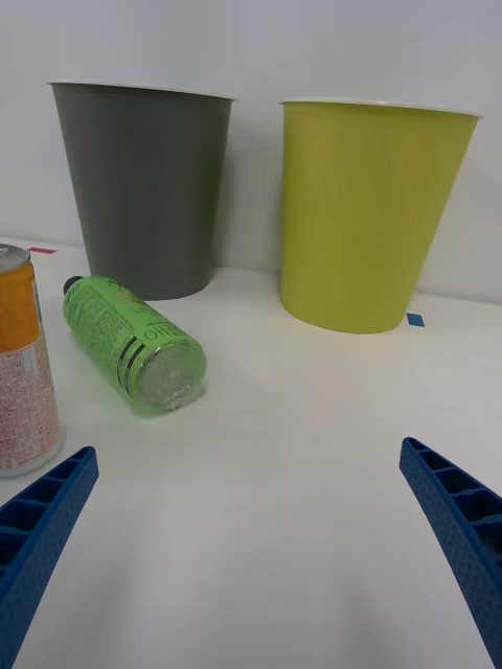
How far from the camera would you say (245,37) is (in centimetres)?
50.2

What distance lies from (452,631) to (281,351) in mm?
267

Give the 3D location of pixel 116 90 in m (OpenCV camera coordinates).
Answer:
(-0.126, -0.233, 0.385)

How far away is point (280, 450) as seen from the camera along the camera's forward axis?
29.4 cm

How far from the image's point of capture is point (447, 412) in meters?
0.349

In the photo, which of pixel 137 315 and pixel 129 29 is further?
pixel 129 29

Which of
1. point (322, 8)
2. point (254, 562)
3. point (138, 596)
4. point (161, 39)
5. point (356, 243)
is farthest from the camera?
point (161, 39)

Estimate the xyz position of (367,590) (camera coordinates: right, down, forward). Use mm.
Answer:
(60, 130, 208)

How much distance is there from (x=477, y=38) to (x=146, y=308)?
48.7 cm

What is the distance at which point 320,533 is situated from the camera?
23.5 centimetres

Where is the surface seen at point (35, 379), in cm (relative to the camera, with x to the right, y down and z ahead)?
(-12.3, 2.6, 23.3)

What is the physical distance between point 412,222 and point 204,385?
0.853 feet

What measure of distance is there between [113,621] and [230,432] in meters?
0.142

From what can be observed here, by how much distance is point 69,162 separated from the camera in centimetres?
45.4

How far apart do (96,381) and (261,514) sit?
187 mm

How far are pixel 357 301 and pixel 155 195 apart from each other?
0.249 meters

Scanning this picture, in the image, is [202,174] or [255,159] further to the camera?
[255,159]

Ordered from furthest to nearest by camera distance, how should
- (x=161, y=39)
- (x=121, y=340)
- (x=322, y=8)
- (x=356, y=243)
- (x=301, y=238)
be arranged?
(x=161, y=39) → (x=322, y=8) → (x=301, y=238) → (x=356, y=243) → (x=121, y=340)

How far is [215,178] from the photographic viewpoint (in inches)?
19.26

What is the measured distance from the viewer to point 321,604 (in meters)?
0.200

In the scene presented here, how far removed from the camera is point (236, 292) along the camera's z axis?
1.829ft

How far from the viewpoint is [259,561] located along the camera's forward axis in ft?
0.711

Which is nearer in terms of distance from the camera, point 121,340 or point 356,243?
point 121,340
